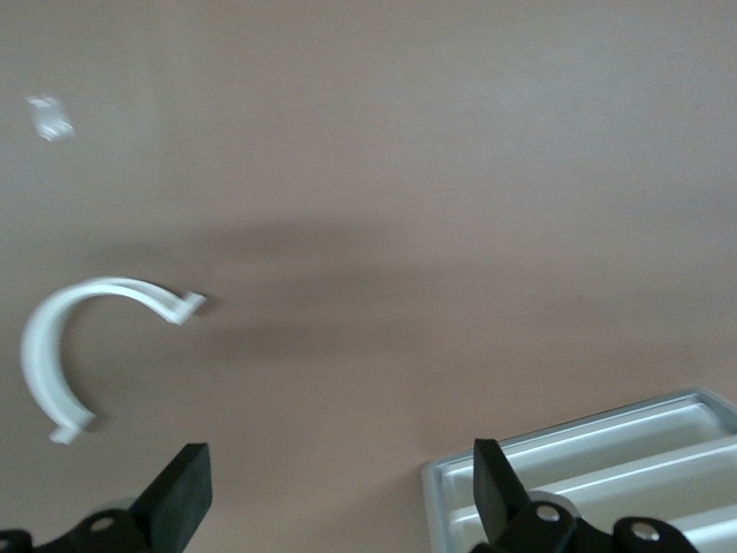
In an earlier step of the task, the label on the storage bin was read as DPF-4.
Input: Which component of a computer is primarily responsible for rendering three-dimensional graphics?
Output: The graphics processing unit (GPU).
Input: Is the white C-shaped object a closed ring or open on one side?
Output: The white C-shaped object is open on one side.
Input: 30 inches — is the spot at pixel 286,121 closer than that to the camera? Reply YES or NO.
Output: YES
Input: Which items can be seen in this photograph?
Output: The photograph shows a white curved piece, a small shiny clear or silvery scrap, a pale ridged object with a grey rim, and black gripper fingers on a brownish-grey surface.
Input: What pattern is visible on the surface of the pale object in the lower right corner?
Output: Its surface has parallel raised ridges with recessed channels between them.
Input: the depth at the white curved strip at 42,351? Use inches. No need to be exact. Digits only.
Output: 16
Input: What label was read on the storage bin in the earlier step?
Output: The label on the storage bin was read as DPF-4.
